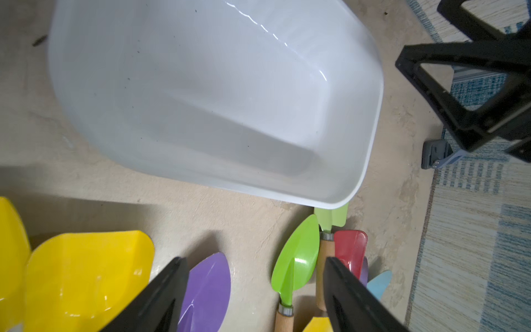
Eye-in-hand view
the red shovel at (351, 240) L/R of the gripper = right
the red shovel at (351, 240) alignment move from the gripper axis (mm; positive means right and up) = (+143, -137)
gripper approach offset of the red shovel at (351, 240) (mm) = 136
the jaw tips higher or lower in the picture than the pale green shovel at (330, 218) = lower
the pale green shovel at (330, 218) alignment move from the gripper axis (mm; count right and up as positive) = (+109, -105)
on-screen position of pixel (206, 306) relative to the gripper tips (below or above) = below
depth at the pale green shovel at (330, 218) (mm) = 272
